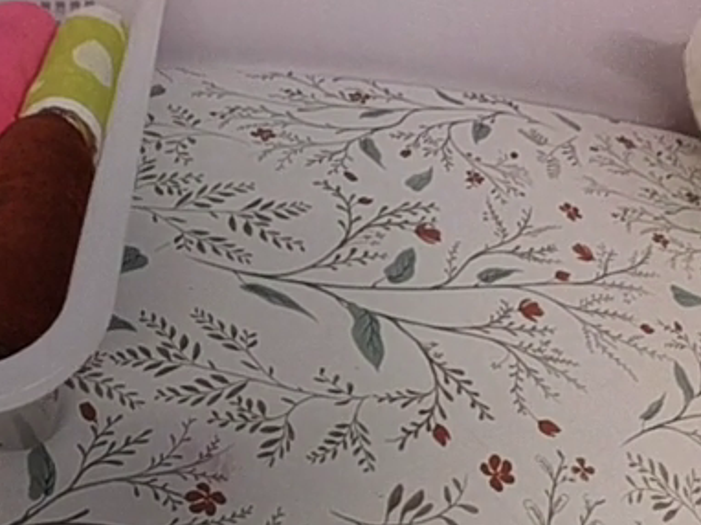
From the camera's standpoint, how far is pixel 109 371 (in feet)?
0.850

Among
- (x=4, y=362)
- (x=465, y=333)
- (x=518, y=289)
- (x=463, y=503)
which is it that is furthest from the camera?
(x=518, y=289)

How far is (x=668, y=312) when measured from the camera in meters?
0.362

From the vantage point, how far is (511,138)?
18.10 inches

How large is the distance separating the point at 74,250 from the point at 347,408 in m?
0.135

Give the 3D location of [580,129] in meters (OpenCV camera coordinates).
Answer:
(0.195, -0.113, 0.500)

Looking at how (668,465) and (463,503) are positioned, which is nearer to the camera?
(463,503)

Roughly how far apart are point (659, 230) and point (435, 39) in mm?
229

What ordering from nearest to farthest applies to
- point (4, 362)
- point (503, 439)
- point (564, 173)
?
point (4, 362) → point (503, 439) → point (564, 173)

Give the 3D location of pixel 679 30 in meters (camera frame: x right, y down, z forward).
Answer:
(0.304, -0.212, 0.496)

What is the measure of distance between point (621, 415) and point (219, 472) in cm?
20.3

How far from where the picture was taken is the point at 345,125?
42.7 centimetres

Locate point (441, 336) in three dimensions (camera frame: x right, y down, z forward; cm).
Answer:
(4.6, 3.7, 31.2)

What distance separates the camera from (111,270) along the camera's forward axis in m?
0.168

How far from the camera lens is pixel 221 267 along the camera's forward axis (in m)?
0.315

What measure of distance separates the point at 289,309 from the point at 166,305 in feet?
0.197

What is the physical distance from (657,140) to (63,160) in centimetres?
49.4

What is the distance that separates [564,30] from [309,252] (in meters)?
0.321

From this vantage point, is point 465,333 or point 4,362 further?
point 465,333

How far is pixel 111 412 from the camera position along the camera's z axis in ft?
0.806

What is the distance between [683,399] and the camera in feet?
1.033

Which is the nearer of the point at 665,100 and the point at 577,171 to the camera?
the point at 577,171

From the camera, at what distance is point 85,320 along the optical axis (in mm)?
154
